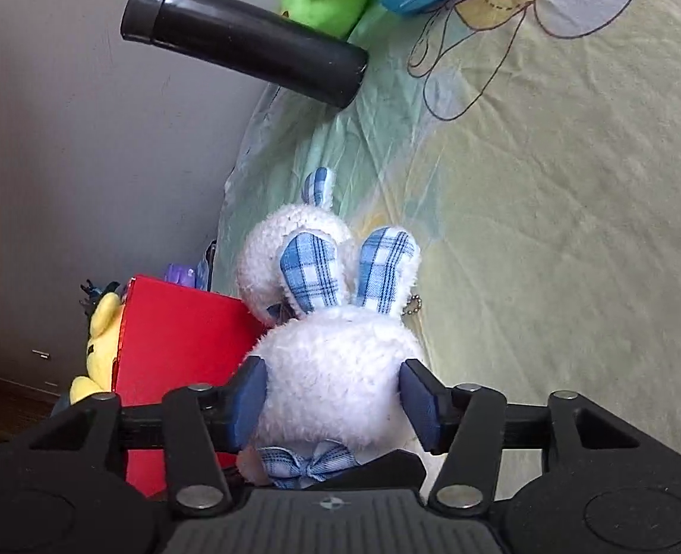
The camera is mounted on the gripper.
Assess if the spot at <180, 87> is at a larger distance from the camera than the spot at <614, 215>.
Yes
Need depth of the spot at <8, 127> from the camera. In metres, please. Round it.
0.64
Is the spot at <442, 147> farther from the camera than the spot at <597, 357>?
Yes
